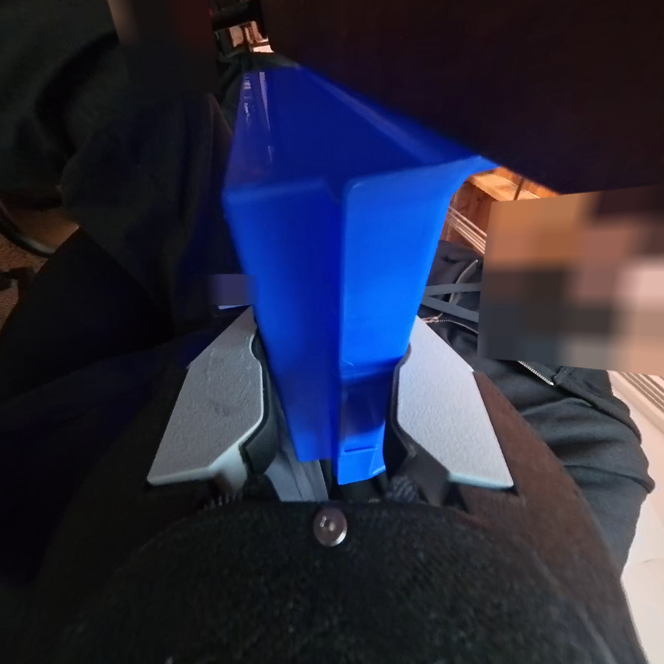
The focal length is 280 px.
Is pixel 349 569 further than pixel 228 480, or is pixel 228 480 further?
pixel 228 480

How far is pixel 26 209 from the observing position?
65.6 cm

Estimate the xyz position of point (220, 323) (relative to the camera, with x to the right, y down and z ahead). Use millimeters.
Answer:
(-91, -7, 229)

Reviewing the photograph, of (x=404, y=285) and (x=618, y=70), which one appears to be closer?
(x=618, y=70)

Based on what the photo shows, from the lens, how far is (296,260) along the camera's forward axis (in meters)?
0.069

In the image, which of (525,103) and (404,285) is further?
(404,285)

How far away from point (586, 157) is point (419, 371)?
0.206ft

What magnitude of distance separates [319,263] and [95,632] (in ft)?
0.239

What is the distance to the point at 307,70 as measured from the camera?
119 millimetres

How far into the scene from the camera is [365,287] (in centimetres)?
7.2

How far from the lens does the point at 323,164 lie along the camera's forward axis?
0.200 feet

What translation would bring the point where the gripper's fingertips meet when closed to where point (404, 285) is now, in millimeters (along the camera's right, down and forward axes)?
(19, 3, -79)

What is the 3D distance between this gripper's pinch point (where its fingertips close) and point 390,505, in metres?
0.111

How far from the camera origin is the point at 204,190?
0.228 meters

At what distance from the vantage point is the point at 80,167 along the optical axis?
0.677 ft

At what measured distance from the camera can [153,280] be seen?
23.6 cm

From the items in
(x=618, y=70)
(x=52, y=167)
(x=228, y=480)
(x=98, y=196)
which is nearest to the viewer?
(x=618, y=70)

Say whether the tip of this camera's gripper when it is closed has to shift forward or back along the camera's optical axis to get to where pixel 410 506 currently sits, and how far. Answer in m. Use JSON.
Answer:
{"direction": "back", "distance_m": 0.099}

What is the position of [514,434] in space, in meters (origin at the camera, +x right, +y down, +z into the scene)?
(0.046, 0.026, 0.070)

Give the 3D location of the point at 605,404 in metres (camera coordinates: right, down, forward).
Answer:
(0.274, 0.072, 0.279)

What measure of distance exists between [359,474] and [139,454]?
0.127 m

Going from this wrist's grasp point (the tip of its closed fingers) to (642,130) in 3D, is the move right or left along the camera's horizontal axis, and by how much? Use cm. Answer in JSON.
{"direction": "right", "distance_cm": 4.0}

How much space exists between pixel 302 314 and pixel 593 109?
0.068 metres

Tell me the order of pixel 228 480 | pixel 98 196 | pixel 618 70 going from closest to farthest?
1. pixel 618 70
2. pixel 228 480
3. pixel 98 196

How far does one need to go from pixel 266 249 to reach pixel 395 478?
0.196ft

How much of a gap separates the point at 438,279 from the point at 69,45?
482 mm

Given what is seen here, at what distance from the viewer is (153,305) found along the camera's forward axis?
0.245 m
